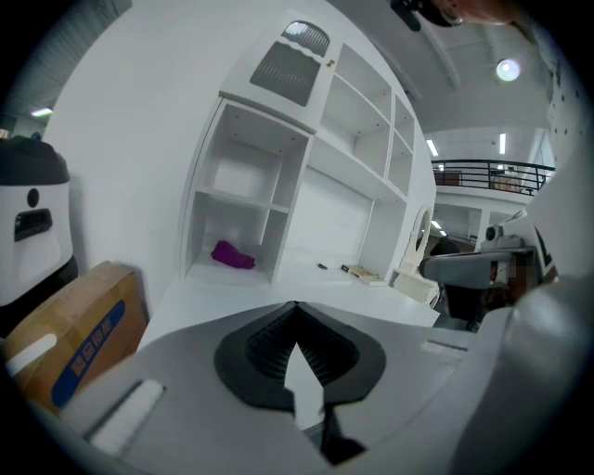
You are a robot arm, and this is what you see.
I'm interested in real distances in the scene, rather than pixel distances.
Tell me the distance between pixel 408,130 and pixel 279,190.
Around 96.9 cm, point to point.
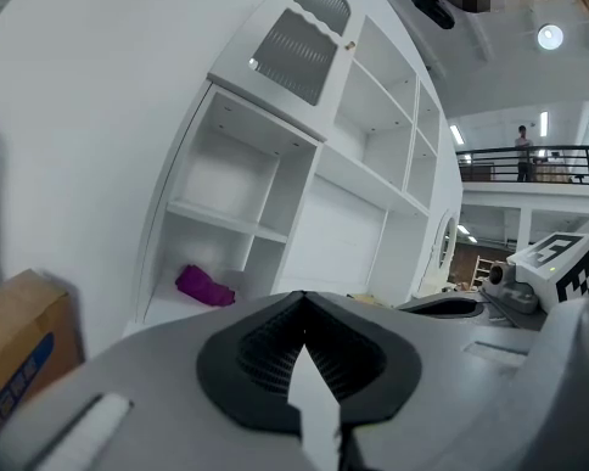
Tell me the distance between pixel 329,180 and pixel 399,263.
Around 54.7 cm, point to point.
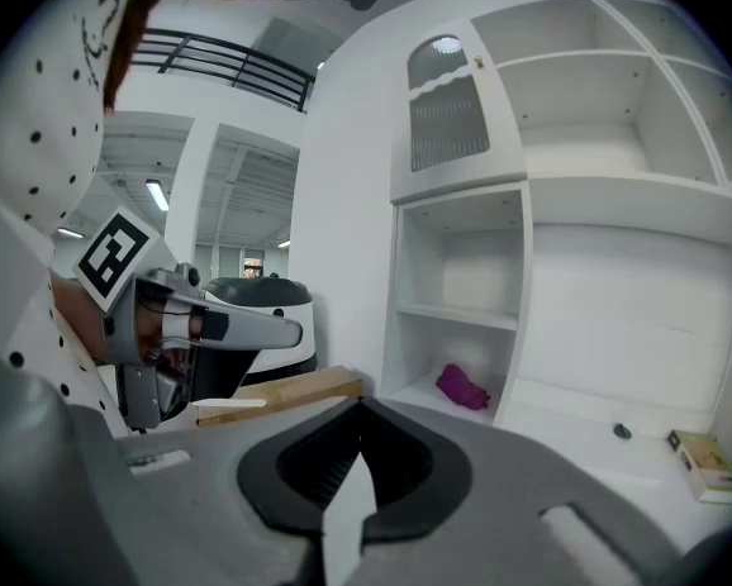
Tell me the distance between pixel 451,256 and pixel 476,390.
Around 40.3 cm, point to point.
